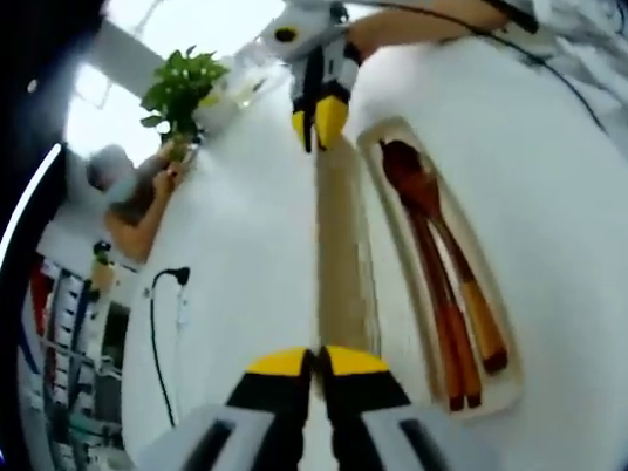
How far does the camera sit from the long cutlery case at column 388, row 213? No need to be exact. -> 19 cm
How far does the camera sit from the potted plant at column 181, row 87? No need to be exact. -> 65 cm
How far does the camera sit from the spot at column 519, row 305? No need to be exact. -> 10 cm
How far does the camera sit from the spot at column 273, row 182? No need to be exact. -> 34 cm
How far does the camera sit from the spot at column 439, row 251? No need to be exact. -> 15 cm
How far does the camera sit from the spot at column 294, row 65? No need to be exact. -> 24 cm
